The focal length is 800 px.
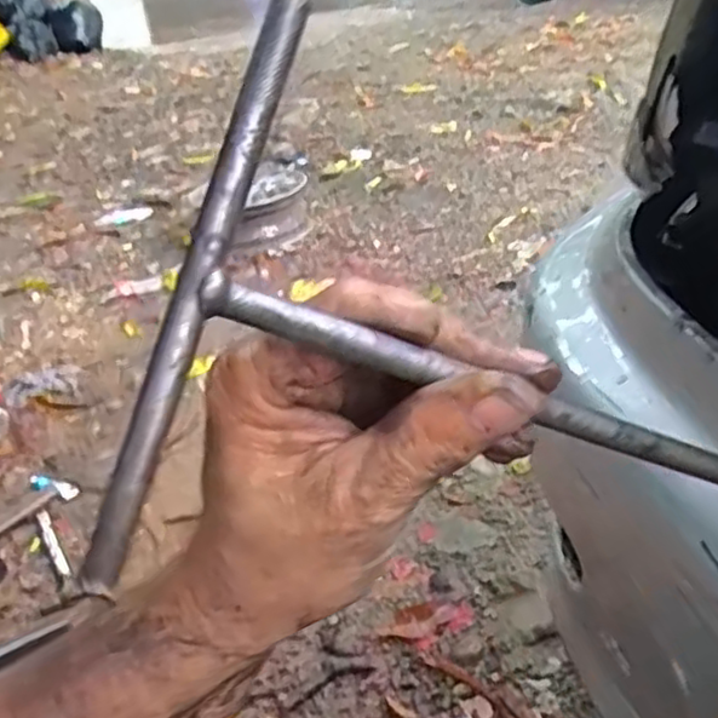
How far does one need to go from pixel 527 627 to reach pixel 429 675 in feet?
0.50

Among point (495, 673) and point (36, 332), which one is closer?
point (495, 673)

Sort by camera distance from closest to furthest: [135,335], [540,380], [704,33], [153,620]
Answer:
[540,380]
[153,620]
[704,33]
[135,335]

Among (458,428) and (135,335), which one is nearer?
(458,428)

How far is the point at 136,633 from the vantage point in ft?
0.85

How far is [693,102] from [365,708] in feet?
2.83

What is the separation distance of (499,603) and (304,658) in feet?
0.94

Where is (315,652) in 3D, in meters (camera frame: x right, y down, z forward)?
(-0.059, 0.404, 1.106)

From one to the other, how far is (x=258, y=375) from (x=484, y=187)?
2.76 metres

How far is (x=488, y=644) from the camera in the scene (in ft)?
3.55

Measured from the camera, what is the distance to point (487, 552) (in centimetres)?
123.2

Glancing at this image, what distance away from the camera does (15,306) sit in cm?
235.1

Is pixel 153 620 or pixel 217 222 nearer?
pixel 217 222

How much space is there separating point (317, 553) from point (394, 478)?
3.1 cm

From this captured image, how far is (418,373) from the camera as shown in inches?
8.16

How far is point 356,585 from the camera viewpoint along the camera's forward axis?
22.6 centimetres

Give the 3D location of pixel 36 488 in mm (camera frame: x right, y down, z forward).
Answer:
(-608, 246, 1536)

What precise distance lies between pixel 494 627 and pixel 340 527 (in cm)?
97.4

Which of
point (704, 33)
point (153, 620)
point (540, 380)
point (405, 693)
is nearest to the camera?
point (540, 380)

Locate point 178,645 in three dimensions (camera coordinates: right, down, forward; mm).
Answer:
(-56, 90, 253)

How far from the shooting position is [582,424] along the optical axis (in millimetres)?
224

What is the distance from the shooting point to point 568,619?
1.03m

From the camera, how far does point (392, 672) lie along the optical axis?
1068 millimetres
